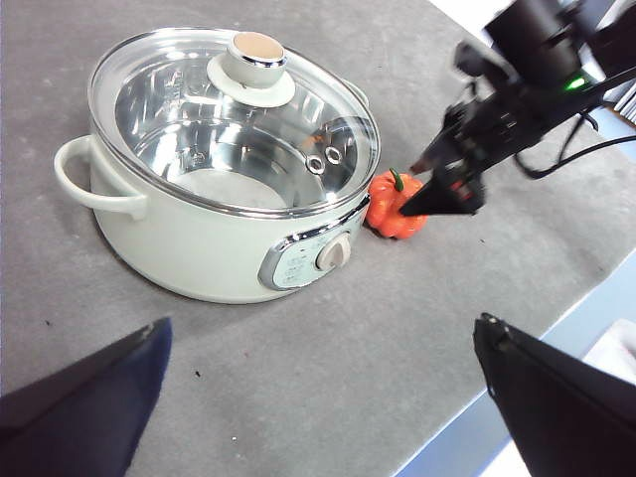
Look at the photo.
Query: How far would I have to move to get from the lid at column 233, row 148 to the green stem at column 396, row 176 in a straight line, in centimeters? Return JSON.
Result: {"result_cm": 18.2}
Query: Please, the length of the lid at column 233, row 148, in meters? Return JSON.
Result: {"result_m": 0.245}
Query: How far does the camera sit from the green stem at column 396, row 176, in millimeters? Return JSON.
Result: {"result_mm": 503}
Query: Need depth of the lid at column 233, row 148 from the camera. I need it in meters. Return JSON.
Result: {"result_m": 0.494}
